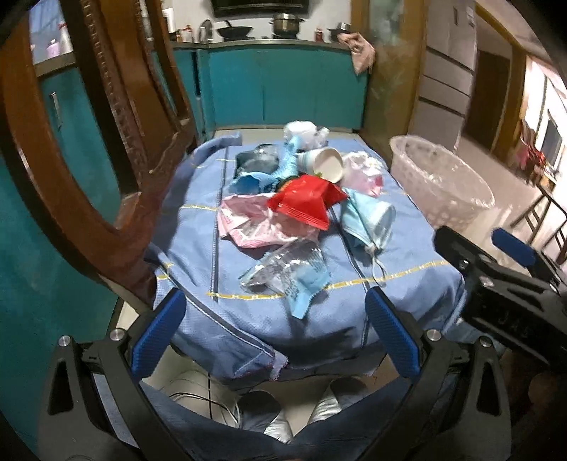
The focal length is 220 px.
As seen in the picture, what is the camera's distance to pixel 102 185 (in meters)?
0.531

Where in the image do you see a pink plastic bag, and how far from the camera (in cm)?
(248,223), 26.8 cm

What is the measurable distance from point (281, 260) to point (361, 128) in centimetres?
186.6

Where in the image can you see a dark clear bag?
[259,161]

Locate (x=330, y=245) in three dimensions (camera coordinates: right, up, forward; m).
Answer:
(0.069, -0.021, 0.265)

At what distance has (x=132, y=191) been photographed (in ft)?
0.634

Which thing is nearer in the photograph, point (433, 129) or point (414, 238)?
point (414, 238)

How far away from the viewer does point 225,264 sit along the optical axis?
0.250 m

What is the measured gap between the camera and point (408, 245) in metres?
0.250

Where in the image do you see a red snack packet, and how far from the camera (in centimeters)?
(307,204), 21.9 centimeters

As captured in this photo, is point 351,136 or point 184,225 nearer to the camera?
point 184,225

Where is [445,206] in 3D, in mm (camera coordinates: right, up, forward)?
(304, 40, 299)

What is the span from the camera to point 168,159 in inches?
10.75

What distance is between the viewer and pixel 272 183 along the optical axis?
282mm

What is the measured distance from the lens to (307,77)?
138.0 centimetres

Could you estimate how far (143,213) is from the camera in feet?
0.636

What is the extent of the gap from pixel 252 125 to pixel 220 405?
1844mm

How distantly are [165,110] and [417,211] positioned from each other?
0.442 m

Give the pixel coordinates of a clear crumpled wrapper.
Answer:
(291, 270)

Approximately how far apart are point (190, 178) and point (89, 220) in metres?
0.282

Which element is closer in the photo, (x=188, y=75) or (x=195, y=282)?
(x=195, y=282)

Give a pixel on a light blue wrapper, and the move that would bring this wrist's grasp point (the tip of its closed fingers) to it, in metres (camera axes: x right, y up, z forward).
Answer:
(284, 174), offset (0.013, 0.111, 0.167)
